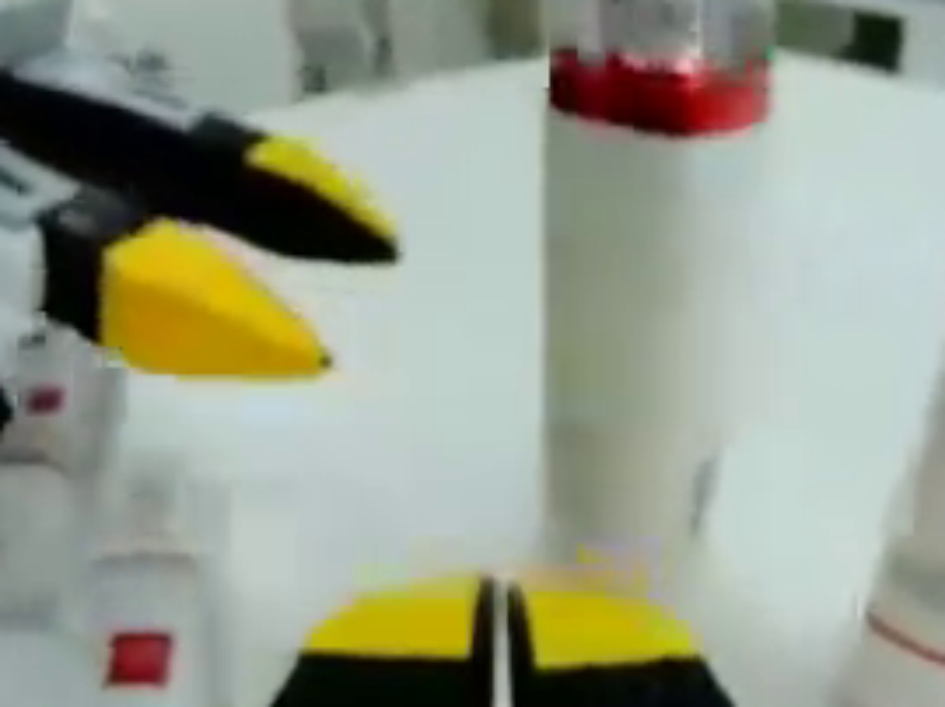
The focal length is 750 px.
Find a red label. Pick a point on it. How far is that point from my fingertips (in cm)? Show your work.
Where the fingertips would meet: at (571, 561), depth: about 12.8 cm
Red label: at (680, 99), depth: about 12.3 cm
Forward = object depth - fingertip depth = 12.3 - 12.8 = -0.5 cm
Right of the fingertips: about 1.8 cm
Down from the fingertips: about -8.2 cm
Straight-line distance = sqrt(forward^2 + right^2 + down^2) = sqrt((-0.5)^2 + 1.8^2 + (-8.2)^2) = 8.4 cm
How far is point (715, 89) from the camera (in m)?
0.123
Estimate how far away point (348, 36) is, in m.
3.780
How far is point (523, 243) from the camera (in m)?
0.374
